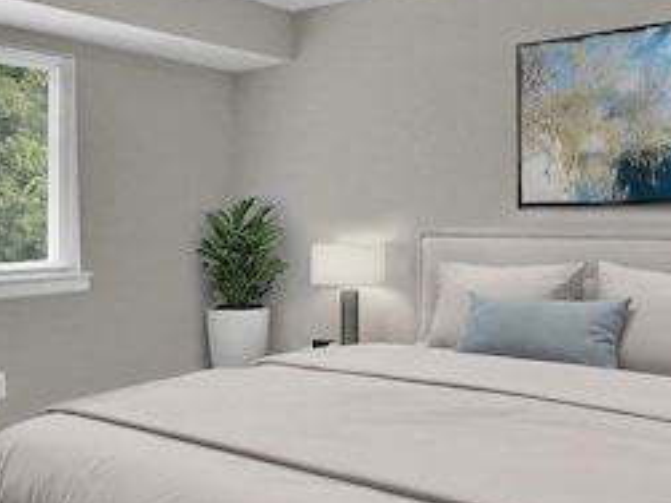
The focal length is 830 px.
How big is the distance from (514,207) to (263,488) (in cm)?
288

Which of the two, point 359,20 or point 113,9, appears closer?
point 113,9

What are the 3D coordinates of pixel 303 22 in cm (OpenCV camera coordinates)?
(-22, -145, 527)

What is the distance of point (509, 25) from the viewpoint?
14.9 feet

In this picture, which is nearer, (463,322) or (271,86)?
(463,322)

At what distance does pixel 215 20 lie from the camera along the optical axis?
183 inches

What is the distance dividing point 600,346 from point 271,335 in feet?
8.12

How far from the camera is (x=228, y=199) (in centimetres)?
551

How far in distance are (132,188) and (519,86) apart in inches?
86.9

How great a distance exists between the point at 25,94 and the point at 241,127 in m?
1.65

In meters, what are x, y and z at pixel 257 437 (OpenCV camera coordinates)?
(-0.23, 0.52, 2.36)

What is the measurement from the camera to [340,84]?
5121mm

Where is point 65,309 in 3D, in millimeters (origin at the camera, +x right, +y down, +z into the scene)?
(-1491, 317, 4410)

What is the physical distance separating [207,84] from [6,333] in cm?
213

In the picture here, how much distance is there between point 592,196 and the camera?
14.2 feet

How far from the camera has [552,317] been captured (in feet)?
11.9

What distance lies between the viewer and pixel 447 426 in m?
2.54

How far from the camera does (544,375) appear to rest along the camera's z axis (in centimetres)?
324

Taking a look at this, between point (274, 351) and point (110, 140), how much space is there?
1763 millimetres

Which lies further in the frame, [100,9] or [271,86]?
[271,86]

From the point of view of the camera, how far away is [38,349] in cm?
426
